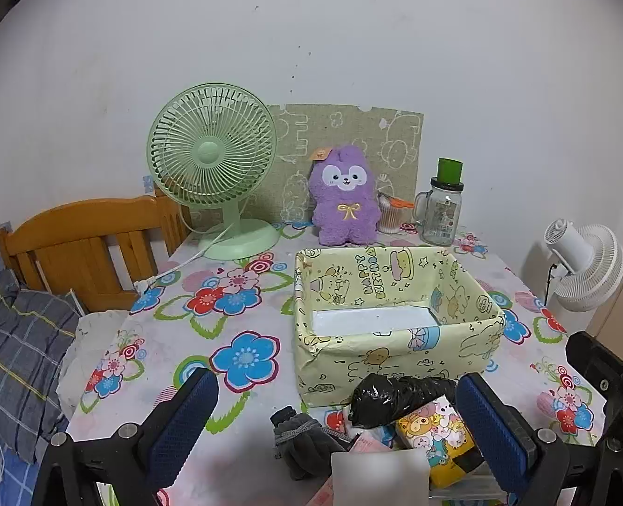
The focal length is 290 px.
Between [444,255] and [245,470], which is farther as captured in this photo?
[444,255]

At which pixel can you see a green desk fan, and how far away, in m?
(212, 168), 0.419 m

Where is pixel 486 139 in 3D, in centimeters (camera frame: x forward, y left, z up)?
(59.9, -43.7, 31.1)

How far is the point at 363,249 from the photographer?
344mm

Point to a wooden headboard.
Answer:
(85,246)

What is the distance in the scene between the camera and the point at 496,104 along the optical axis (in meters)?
0.555

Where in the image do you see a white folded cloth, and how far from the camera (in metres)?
(378, 499), 0.139 metres

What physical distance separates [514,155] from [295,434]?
2.692 feet

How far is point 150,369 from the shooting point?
0.961ft

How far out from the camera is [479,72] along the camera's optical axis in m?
0.520

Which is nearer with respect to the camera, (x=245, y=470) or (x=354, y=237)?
(x=245, y=470)

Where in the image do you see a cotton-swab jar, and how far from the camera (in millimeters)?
(391, 215), 614 millimeters

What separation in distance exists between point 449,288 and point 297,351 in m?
0.209

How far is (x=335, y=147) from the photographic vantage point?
626 millimetres

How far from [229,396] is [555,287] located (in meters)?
0.877

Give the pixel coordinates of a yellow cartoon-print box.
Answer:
(397, 331)

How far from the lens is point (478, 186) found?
657 millimetres

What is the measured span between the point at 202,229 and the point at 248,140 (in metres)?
0.335

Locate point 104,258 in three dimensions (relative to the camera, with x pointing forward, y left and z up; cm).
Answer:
(69.4, 62.1, 0.5)

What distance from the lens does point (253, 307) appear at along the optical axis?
1.321 feet

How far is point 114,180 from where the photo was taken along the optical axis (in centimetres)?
62.1

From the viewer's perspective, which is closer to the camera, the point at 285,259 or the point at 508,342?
the point at 508,342

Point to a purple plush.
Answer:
[344, 195]
